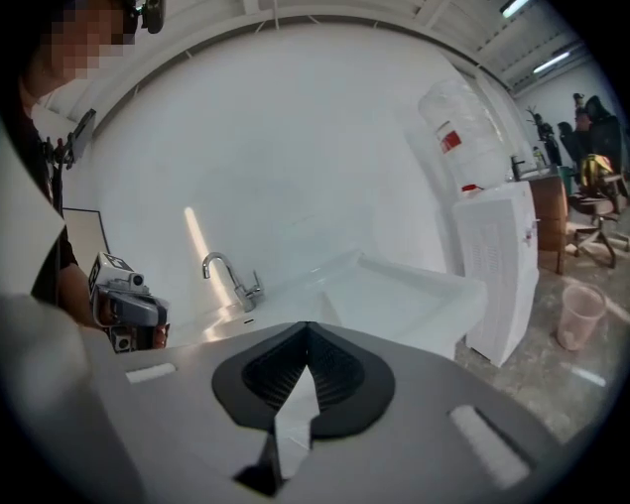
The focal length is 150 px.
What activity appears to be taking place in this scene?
Operating a hand-held gripper near a sink
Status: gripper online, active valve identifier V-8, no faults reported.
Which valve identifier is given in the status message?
The active valve identifier is V-8.
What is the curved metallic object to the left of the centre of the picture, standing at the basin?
It is a chrome tap.
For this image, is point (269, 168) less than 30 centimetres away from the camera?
No.
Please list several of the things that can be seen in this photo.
Sink, tap, water dispenser, bin, chair, gripper
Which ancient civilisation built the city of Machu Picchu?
The Inca civilisation
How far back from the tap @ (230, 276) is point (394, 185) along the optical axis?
About 10.5 centimetres.
